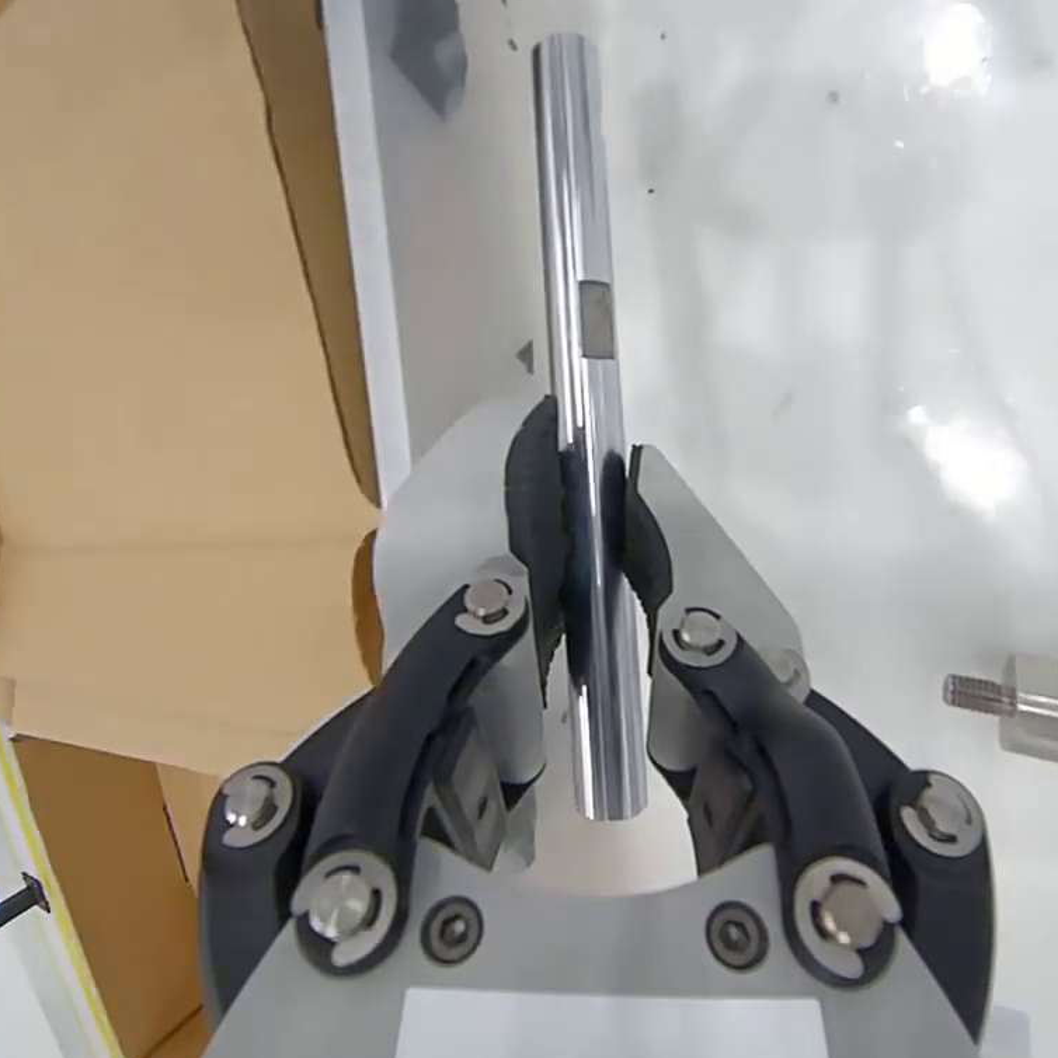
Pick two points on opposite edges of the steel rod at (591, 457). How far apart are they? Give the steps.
Real size ≈ 15.1 cm
Endpoints: (565, 34), (614, 820)
Size in the image = √((614 − 565)² + (820 − 34)²) = 788 px
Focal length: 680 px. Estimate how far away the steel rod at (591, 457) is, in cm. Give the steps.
Depth = focal length × real size ÷ size in the image = 680 × 15.1 ÷ 788 = 13.0 cm
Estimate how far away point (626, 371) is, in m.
0.213
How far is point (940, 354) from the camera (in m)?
0.175
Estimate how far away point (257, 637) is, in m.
0.237
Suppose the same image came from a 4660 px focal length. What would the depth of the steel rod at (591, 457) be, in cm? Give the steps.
Depth = focal length × real size ÷ size in the image = 4660 × 15.1 ÷ 788 = 89.3 cm
